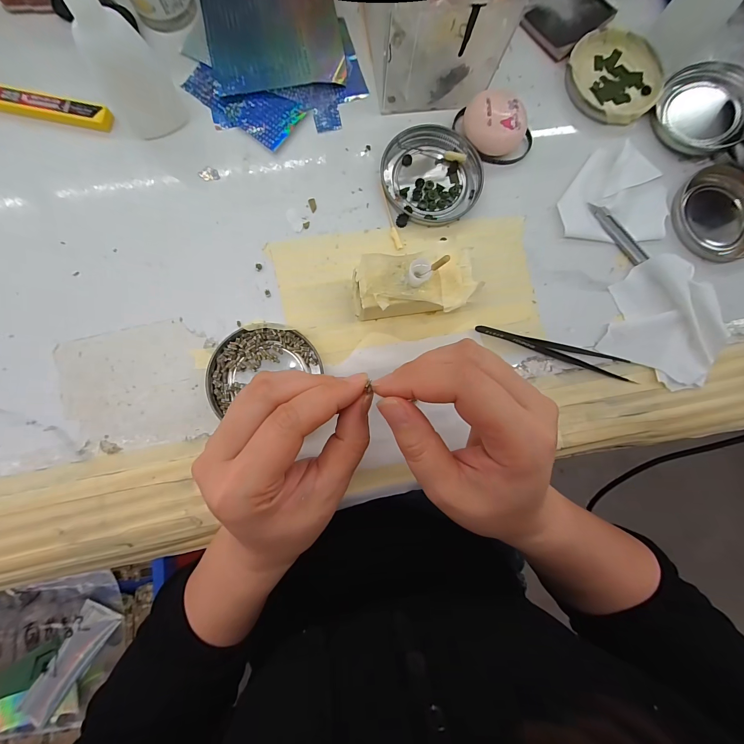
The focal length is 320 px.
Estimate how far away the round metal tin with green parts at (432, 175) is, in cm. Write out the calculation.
Edges: (380, 175), (483, 175)
Real size parallel to the image plane ≈ 8.2 cm
Apparent size = 483 - 380 = 103 px
Depth = focal length * real size / apparent size = 320 * 8.2 / 103 = 25.5 cm
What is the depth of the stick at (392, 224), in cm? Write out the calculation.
Edges: (381, 187), (402, 249)
Real size parallel to the image plane ≈ 5.1 cm
Apparent size = sqrt((402 - 381)^2 + (249 - 187)^2) = 65 px
Depth = focal length * real size / apparent size = 320 * 5.1 / 65 = 25.1 cm
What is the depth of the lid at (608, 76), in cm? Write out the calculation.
Edges: (565, 76), (663, 76)
Real size parallel to the image plane ≈ 8.4 cm
Apparent size = 663 - 565 = 98 px
Depth = focal length * real size / apparent size = 320 * 8.4 / 98 = 27.4 cm
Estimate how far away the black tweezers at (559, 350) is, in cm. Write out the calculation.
Edges: (474, 329), (635, 382)
Real size parallel to the image plane ≈ 13.0 cm
Apparent size = sqrt((635 - 474)^2 + (382 - 329)^2) = 169 px
Depth = focal length * real size / apparent size = 320 * 13.0 / 169 = 24.6 cm
